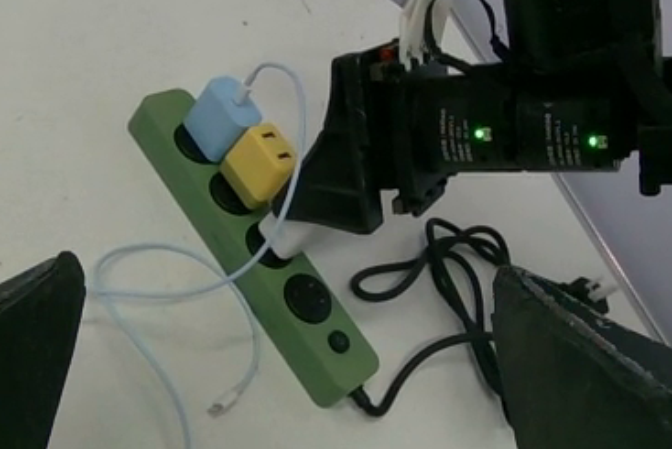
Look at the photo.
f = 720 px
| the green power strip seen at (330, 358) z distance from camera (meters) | 0.464 |
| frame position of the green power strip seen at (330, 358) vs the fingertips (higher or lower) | lower |
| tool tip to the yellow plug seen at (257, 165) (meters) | 0.327 |
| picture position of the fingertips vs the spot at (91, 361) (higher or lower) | higher |
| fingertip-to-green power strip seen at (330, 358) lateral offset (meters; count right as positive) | 0.015 |
